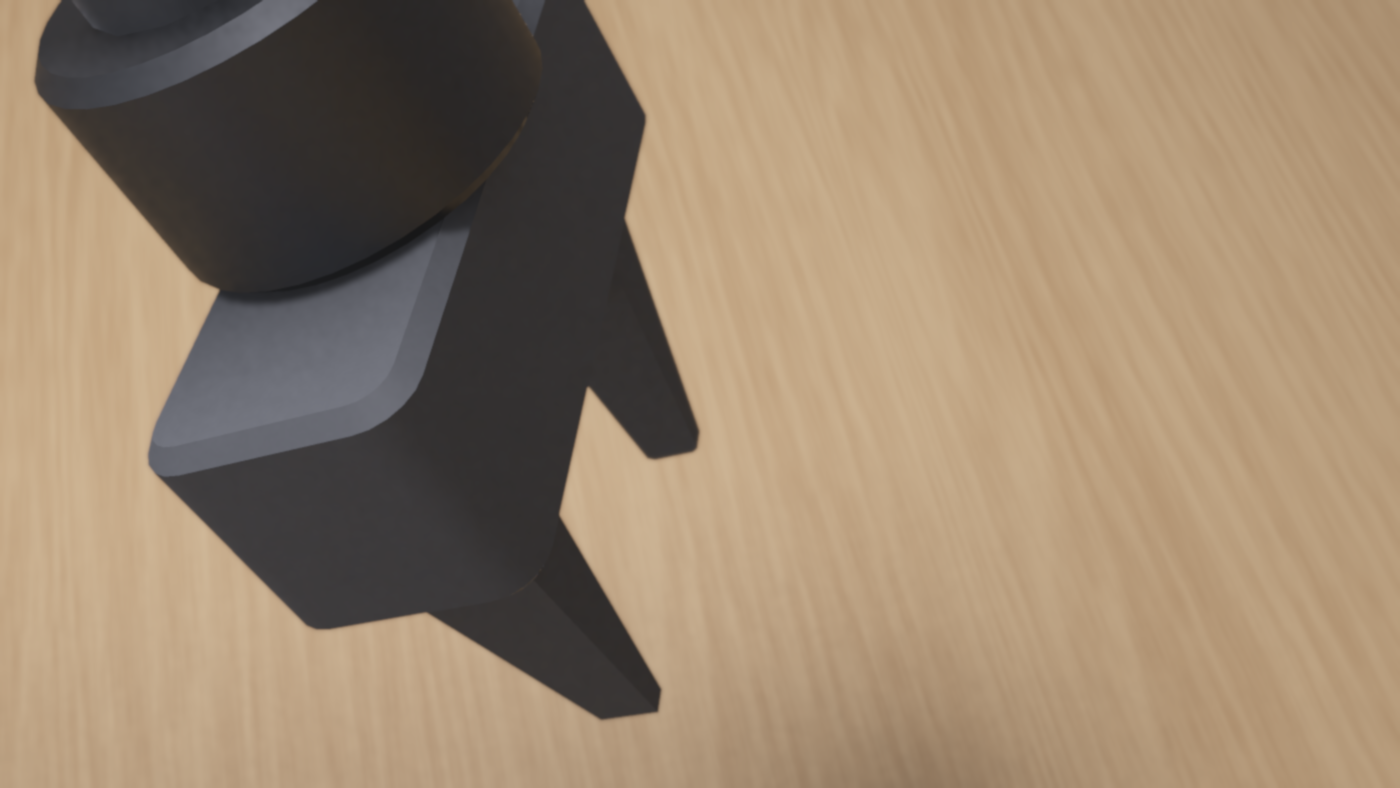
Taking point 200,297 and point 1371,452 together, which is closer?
point 1371,452

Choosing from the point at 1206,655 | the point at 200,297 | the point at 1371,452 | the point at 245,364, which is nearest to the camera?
the point at 245,364

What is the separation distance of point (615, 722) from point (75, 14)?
0.373 m

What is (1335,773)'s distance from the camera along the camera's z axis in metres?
0.532

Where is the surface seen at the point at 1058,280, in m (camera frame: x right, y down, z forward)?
(0.152, -0.048, 0.645)

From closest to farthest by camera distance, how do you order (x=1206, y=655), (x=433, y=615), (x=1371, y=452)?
(x=433, y=615) < (x=1206, y=655) < (x=1371, y=452)

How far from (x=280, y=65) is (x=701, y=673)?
39.0cm

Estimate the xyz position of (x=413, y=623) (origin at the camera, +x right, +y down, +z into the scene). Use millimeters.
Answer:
(-107, 86, 571)

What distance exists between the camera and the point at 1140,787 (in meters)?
0.531

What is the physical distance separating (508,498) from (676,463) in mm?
384

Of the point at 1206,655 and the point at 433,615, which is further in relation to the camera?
the point at 1206,655

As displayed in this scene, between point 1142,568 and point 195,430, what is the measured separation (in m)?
0.437

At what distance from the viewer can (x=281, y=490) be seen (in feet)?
0.696

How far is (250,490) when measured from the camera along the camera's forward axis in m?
0.213

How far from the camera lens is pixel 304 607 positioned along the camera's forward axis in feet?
0.764

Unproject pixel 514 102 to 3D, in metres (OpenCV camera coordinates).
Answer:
(-0.028, -0.043, 0.227)

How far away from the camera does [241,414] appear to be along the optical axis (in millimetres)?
211

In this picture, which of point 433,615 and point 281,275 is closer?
point 281,275

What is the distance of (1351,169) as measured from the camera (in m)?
0.672

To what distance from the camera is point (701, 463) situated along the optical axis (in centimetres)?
60.3

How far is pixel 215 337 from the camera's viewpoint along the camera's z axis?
0.748 feet

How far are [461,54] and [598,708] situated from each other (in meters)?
0.132

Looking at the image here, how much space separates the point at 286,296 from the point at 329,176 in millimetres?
25
